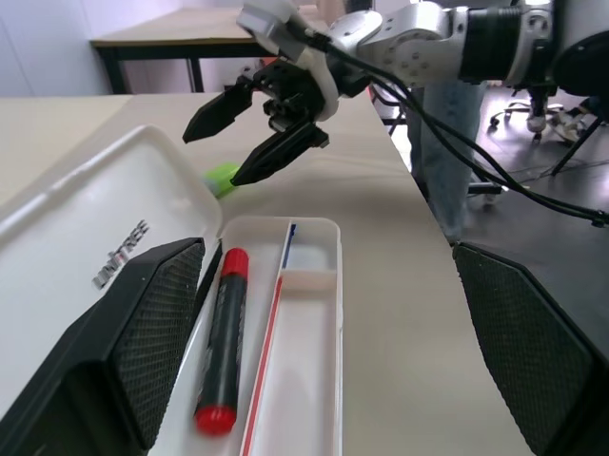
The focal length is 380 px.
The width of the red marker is 17 mm.
